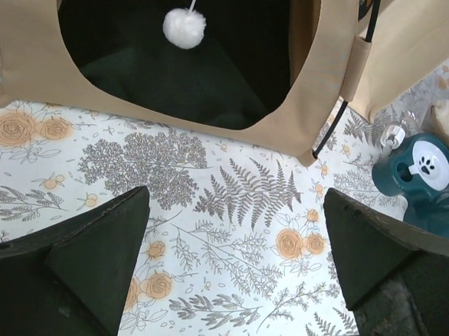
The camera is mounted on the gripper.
Question: What is the depth gap between the gripper fingertips and the pom-pom, along the approach direction only?
Answer: 19.7 centimetres

Question: Right or left: which way to slide the gripper toward the pom-pom?
Answer: left

